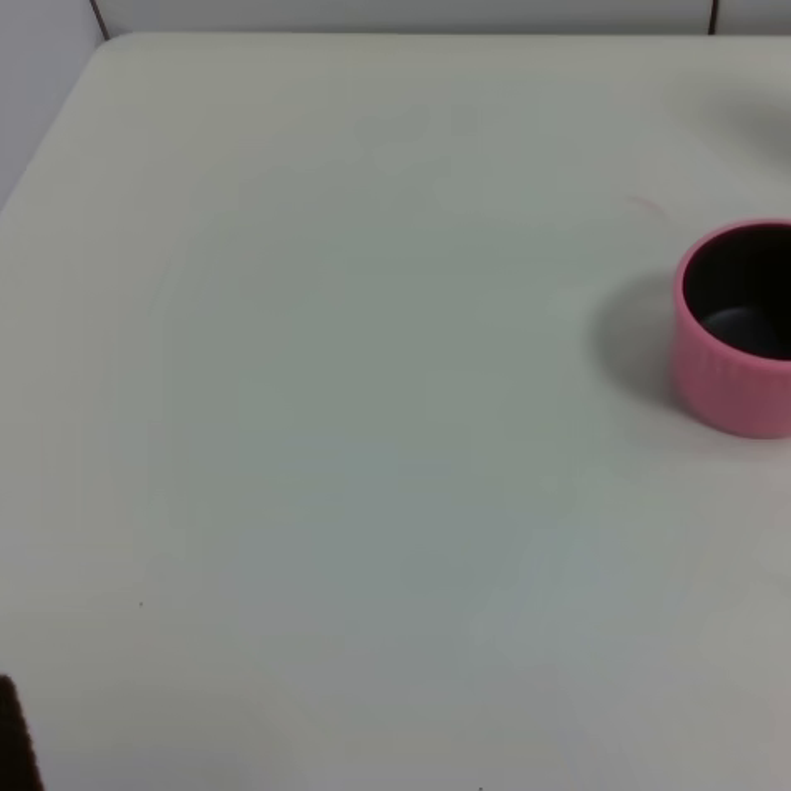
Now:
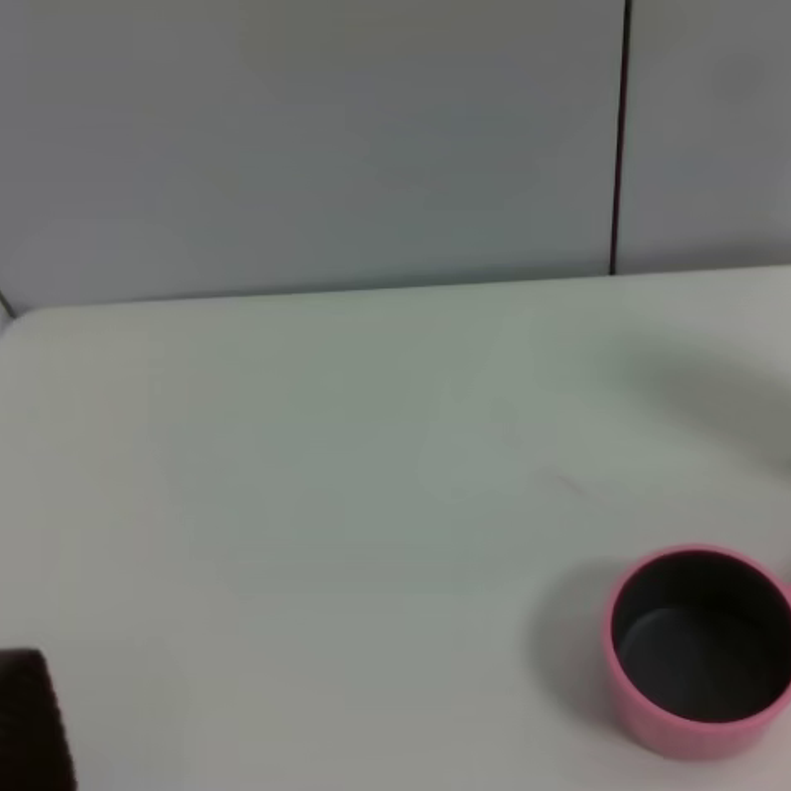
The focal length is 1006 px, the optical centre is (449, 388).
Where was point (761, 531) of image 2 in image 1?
out of view
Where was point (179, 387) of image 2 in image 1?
[263, 106]
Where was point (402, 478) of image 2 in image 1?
[478, 192]
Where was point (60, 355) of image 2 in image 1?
[149, 74]
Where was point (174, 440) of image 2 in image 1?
[254, 148]
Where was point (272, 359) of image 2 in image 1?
[357, 88]
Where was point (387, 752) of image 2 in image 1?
[442, 408]
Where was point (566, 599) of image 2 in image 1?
[636, 299]
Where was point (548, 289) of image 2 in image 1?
[643, 45]
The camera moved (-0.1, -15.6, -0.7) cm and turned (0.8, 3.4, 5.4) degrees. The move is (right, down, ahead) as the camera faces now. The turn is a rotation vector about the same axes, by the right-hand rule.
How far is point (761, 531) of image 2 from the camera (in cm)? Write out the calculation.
In image 1: out of view, so can't triangulate
Depth by eye ~ 54.5 cm
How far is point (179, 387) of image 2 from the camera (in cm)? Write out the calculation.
In image 1: (263, 106)
Lens distortion: small
With the camera's turn undone = (263, 106) rotated by (-0.8, -3.4, -5.4) degrees = (176, 139)
Parallax in y = 139 - 387 = -248 px
Pixels from centre = 139 - 388 = -249 px
Depth = (focal length * move down - pixels from centre * move ahead) / parallax = (1006 * (-15.6) - (-249) * (-0.7)) / (-248) = (-15693.6 - 174.3) / (-248) = -15867.9 / (-248) = 64.0 cm
